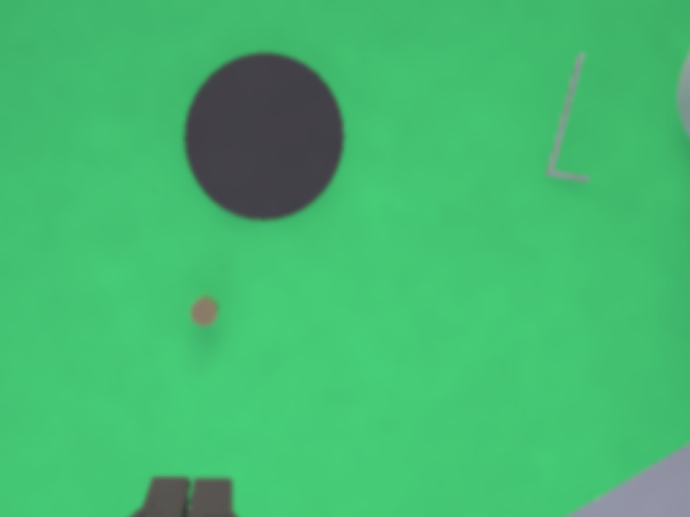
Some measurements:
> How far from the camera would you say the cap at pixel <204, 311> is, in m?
Roughly 0.350 metres
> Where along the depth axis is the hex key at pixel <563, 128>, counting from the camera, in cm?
Roughly 40.0 centimetres
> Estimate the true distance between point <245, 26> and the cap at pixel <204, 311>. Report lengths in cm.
Roughly 17.2 centimetres
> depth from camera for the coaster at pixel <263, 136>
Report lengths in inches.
Roughly 14.5 inches
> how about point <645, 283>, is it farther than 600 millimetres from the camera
No
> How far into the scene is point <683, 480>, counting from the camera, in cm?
Roughly 142.3 centimetres
